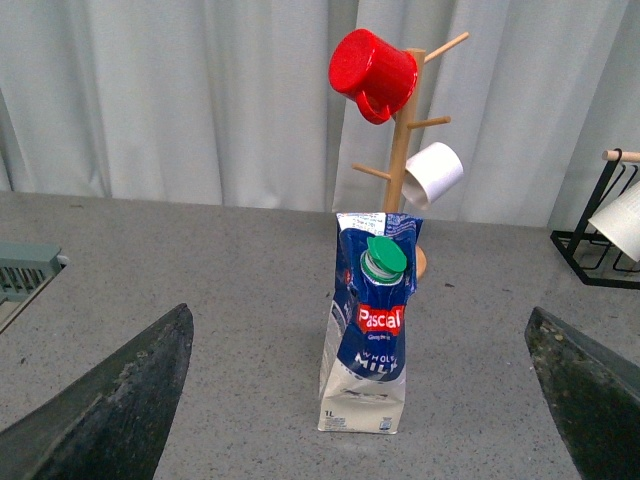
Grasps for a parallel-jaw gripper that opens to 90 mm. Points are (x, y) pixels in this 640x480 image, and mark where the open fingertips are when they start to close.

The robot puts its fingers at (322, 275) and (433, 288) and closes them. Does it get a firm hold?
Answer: Yes

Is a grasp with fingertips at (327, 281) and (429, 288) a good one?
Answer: Yes

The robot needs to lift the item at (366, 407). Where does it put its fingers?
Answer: [[347, 300], [427, 255]]

